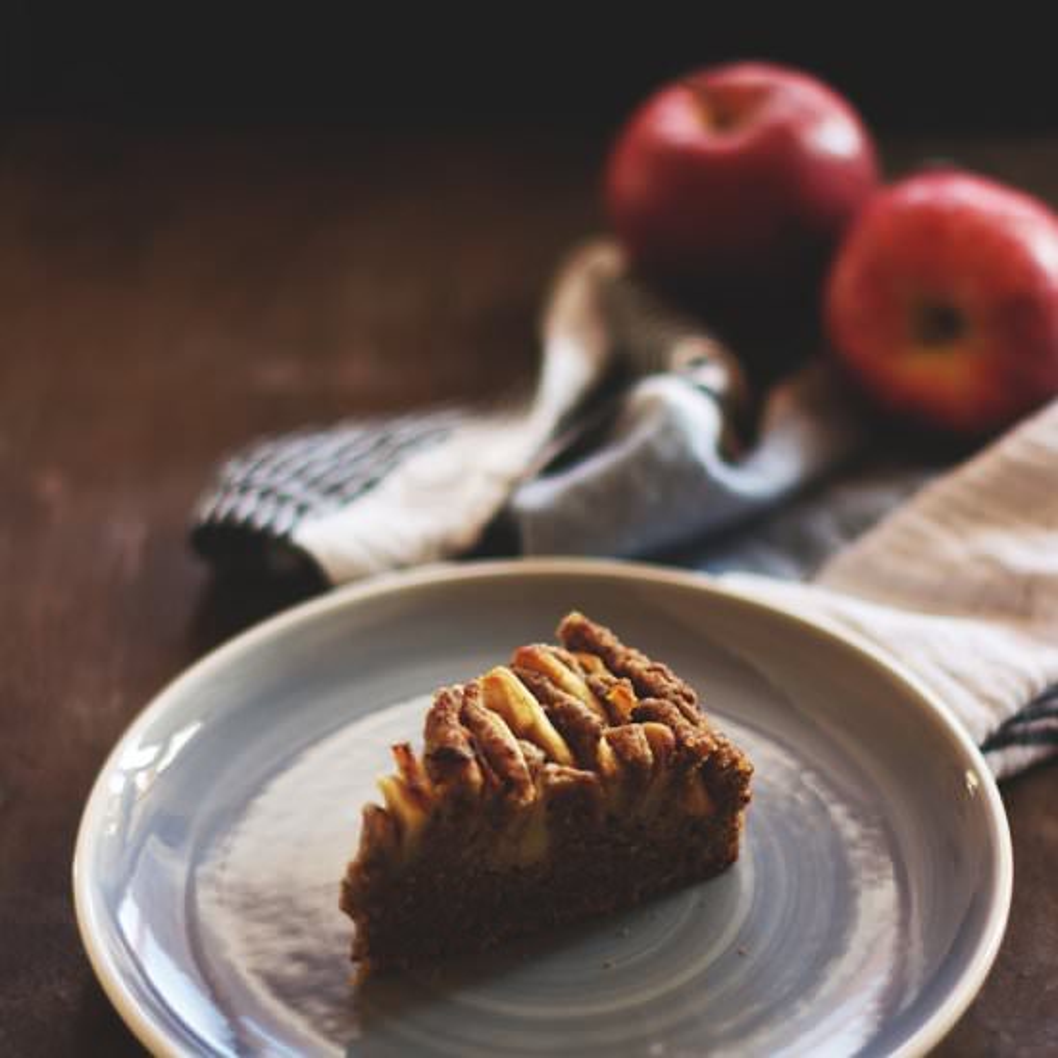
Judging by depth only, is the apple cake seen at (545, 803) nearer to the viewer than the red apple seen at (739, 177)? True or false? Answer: True
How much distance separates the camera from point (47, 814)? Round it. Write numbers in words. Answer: Fifty-eight centimetres
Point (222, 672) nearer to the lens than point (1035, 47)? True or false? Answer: True
